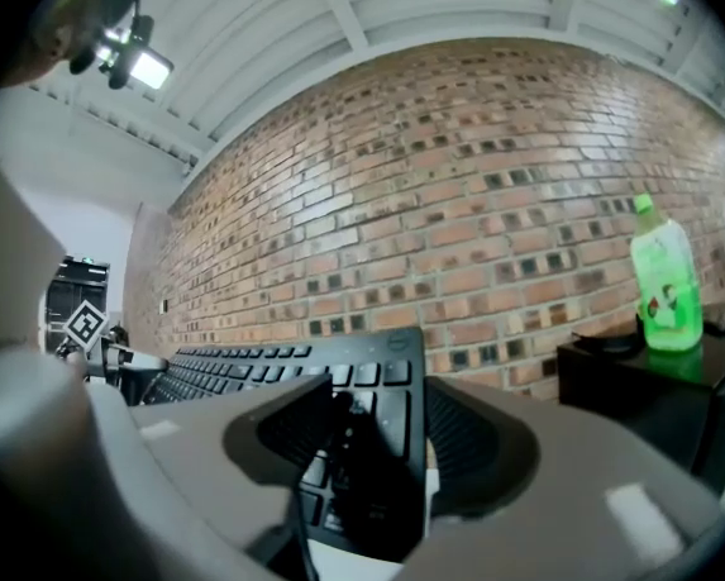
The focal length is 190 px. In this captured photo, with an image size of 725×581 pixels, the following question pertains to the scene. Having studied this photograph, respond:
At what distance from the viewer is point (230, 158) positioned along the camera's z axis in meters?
0.941

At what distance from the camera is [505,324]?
359 millimetres

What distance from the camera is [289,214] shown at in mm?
642

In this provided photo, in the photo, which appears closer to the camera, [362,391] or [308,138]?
[362,391]

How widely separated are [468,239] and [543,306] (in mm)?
237

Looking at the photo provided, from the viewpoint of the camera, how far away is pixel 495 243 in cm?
38.1

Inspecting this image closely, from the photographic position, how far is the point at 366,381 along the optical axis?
0.330 feet

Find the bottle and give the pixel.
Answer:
[664, 280]

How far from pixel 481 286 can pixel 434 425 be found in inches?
15.67

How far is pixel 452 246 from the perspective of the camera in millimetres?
422

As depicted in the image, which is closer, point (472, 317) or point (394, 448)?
point (394, 448)

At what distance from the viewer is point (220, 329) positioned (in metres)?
0.751

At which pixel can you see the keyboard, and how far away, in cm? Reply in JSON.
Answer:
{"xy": [363, 457], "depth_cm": 7.7}

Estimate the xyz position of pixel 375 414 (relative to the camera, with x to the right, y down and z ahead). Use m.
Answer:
(0.006, 0.065, 0.089)

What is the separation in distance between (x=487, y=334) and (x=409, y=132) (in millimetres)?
636

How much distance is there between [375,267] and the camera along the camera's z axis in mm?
494

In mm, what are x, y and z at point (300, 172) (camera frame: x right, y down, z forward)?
(-243, -448, 650)

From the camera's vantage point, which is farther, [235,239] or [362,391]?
[235,239]

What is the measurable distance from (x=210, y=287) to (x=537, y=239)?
1.265 metres
